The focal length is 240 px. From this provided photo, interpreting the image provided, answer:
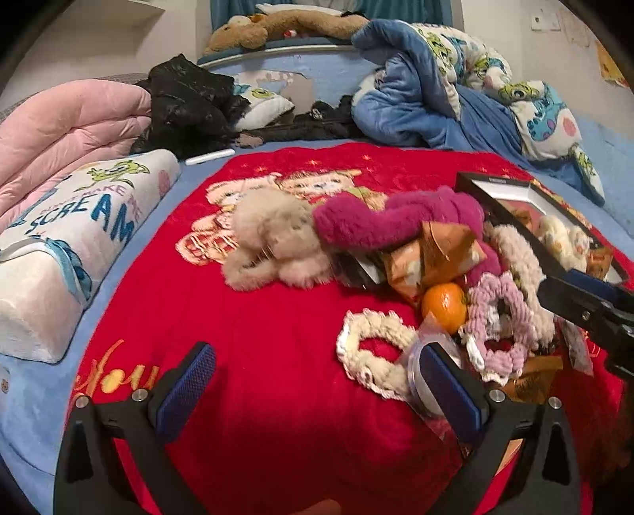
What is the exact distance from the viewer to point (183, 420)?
6.8cm

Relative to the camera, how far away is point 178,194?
44.2 cm

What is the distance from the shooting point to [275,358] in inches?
5.83

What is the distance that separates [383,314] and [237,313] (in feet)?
0.353

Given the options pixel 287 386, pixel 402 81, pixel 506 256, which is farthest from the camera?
pixel 402 81

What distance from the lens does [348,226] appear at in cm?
16.6

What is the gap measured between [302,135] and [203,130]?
0.370 meters

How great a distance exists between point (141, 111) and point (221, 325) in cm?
98.7

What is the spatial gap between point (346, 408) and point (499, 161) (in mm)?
851

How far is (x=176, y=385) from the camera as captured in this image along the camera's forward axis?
0.070m

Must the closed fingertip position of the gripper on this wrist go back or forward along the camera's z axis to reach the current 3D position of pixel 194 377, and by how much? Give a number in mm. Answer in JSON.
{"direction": "back", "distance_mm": 47}

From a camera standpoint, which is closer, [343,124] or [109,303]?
[109,303]

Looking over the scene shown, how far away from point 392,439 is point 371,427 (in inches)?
0.57

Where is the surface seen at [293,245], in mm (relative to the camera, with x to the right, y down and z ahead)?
(-18, -20, 178)

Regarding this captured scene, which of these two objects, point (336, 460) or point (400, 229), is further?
point (400, 229)

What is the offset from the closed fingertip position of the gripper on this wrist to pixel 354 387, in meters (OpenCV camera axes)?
(0.023, 0.035, 0.002)

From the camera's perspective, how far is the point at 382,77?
25.25 inches

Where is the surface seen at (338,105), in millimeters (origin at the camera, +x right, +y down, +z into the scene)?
(107, -836, 1011)

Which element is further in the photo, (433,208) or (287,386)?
(433,208)

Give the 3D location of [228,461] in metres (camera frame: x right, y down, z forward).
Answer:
(-0.047, 0.101, 0.094)

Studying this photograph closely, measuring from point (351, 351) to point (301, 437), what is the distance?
0.060 metres

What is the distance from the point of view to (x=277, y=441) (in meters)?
0.107

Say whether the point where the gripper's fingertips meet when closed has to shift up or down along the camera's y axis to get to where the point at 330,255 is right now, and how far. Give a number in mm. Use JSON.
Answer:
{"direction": "up", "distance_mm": 47}

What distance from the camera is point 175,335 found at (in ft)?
0.511

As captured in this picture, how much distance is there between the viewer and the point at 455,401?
69 millimetres

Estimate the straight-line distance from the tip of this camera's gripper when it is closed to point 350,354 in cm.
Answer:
2.6

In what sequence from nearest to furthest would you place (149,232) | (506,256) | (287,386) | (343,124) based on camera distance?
(287,386), (506,256), (149,232), (343,124)
